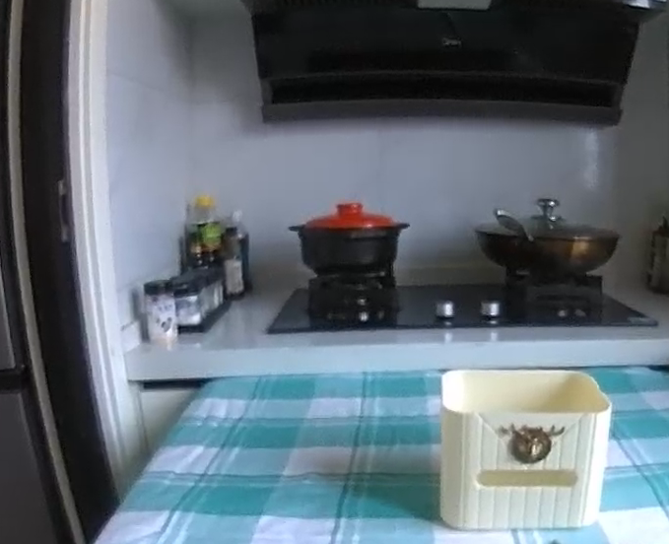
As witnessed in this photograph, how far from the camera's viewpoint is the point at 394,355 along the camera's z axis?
3.294 feet

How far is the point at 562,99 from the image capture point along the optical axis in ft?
4.538

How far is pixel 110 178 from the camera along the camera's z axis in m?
1.016

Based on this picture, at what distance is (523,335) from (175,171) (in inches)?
34.32

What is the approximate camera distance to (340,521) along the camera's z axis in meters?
0.567

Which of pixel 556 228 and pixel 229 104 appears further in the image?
pixel 229 104

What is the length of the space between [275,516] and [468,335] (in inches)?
22.01

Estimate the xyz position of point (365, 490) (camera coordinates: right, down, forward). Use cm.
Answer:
(3.1, 23.5, 63.0)

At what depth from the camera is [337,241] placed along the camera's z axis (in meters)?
1.227

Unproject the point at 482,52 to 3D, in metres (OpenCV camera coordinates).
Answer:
(0.323, -0.519, 1.322)

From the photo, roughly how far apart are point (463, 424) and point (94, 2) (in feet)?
2.875

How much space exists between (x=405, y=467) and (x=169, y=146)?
97.4 centimetres

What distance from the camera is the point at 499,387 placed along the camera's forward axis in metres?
0.628

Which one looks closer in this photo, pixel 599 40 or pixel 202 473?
pixel 202 473

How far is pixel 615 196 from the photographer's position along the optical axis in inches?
58.79

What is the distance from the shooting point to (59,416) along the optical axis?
0.984 metres

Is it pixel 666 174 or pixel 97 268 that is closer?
pixel 97 268

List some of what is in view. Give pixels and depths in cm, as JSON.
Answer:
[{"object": "red-lidded pot", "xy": [352, 238], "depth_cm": 122.2}, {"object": "wok", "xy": [546, 241], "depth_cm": 113.5}, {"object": "cream utensil holder", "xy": [525, 449], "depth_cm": 51.2}]
